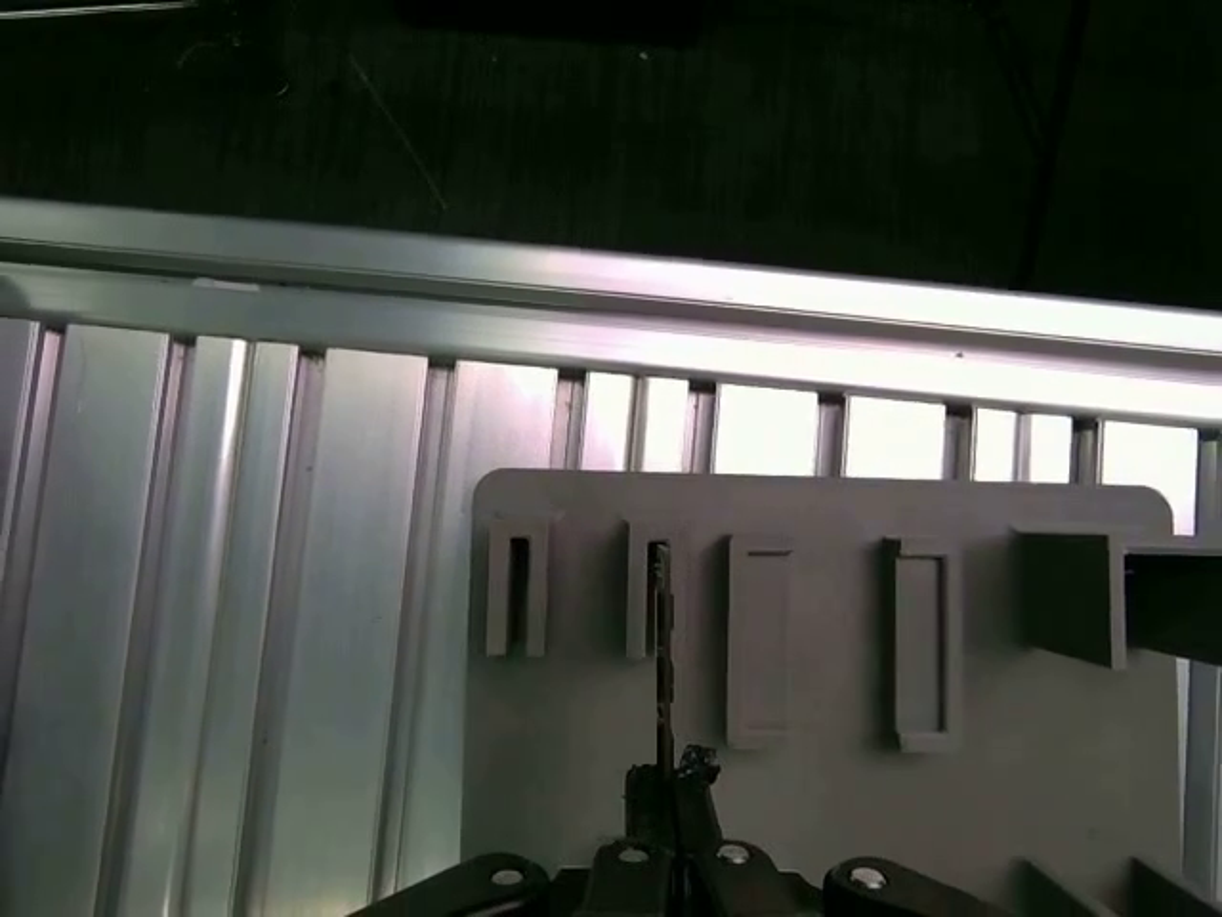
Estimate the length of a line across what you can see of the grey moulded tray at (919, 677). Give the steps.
Actual size ≈ 20.7 cm
Edge pixels: (469, 677), (1175, 699)
Size in the image = sqrt((1175 - 469)^2 + (699 - 677)^2) = 706 px
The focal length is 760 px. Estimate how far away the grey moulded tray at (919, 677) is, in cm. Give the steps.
Distance from the camera = focal length * actual size / size in the image = 760 * 20.7 / 706 = 22.3 cm
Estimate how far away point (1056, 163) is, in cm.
106.4
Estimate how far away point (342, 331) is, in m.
0.226
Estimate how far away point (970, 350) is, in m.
0.231
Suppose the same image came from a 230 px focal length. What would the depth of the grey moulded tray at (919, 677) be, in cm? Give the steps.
Distance from the camera = focal length * actual size / size in the image = 230 * 20.7 / 706 = 6.7 cm
